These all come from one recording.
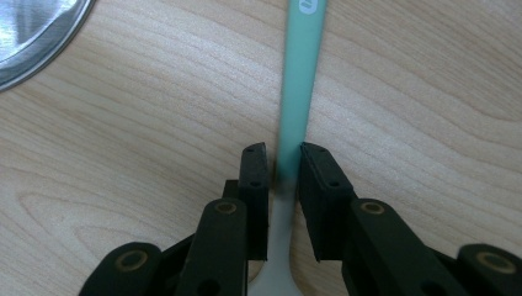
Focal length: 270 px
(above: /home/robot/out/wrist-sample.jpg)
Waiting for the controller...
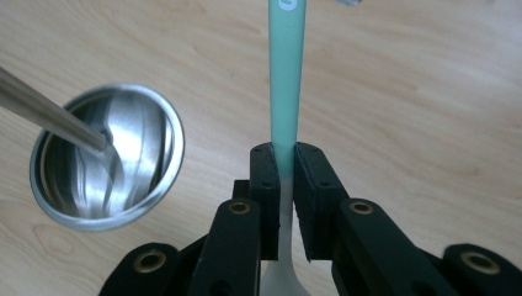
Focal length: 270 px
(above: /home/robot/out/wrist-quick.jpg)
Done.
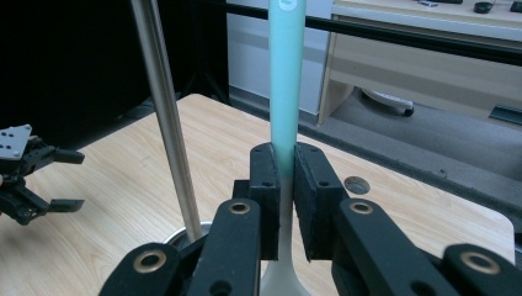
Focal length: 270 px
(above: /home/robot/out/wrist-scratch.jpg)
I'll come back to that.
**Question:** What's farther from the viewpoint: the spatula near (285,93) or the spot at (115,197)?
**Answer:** spot at (115,197)

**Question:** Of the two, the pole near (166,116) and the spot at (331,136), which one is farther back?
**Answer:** spot at (331,136)

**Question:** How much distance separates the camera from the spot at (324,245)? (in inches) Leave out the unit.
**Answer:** 3.2

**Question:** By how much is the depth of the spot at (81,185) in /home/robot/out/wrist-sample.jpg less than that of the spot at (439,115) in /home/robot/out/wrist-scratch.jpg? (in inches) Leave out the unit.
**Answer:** 67.6

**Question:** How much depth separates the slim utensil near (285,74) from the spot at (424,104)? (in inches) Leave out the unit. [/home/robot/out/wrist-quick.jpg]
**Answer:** 6.9

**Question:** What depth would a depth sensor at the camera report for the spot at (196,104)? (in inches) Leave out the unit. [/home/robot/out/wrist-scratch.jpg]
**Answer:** 30.6

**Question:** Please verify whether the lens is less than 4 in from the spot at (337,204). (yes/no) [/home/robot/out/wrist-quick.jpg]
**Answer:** Yes.

